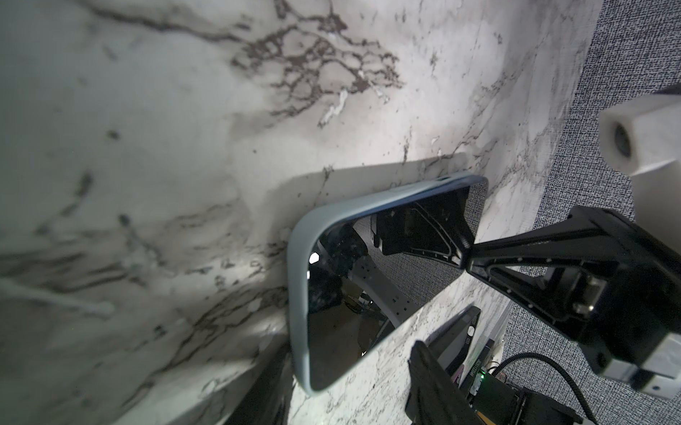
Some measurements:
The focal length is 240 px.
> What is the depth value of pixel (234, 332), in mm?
78
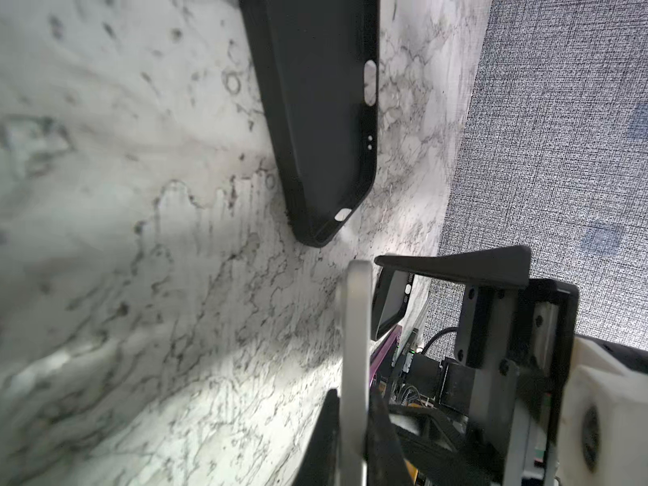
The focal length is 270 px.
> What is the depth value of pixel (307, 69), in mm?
105
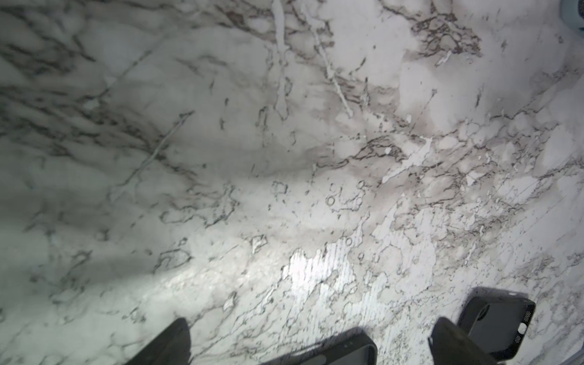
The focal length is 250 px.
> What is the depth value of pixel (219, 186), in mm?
119
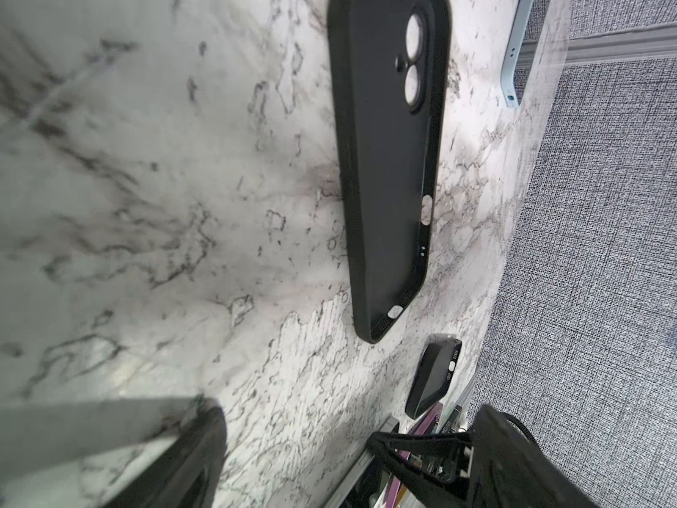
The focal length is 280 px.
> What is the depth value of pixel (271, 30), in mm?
80
